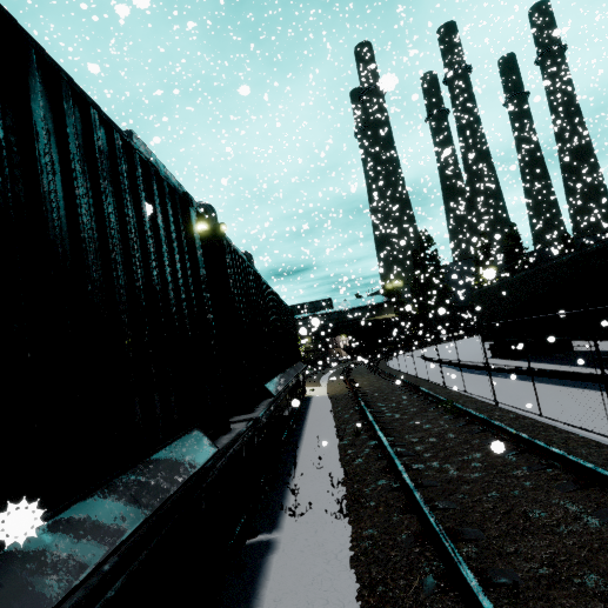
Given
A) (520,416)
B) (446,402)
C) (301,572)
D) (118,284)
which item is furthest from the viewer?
(446,402)

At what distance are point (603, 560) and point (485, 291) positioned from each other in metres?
17.7

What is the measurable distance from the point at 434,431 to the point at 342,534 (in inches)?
168

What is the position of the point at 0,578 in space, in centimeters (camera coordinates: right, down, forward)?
(-98, 89, 116)

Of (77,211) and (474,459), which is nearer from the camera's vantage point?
(77,211)

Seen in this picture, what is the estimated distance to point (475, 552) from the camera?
3.53 m

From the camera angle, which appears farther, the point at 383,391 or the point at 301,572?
the point at 383,391

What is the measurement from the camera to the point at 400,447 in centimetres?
720

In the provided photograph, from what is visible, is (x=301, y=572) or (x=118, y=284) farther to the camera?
(x=301, y=572)

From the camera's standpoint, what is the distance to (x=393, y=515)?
451cm

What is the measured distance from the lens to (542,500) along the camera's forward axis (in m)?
4.32

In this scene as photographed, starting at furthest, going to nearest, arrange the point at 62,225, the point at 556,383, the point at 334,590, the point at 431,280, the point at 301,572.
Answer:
the point at 431,280 → the point at 556,383 → the point at 301,572 → the point at 334,590 → the point at 62,225

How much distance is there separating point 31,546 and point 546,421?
8.96 meters

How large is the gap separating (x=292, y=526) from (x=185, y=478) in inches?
111

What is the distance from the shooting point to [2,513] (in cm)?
121

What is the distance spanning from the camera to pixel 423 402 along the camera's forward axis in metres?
11.2

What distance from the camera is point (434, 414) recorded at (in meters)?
9.45

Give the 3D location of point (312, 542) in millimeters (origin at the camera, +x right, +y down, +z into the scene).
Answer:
(93, 2743, 4202)

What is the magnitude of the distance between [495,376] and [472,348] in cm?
1263

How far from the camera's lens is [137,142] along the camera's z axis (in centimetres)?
2102

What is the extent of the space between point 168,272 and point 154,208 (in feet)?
1.84

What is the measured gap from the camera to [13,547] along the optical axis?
49.6 inches

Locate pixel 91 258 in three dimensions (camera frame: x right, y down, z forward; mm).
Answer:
(-1244, -262, 2177)
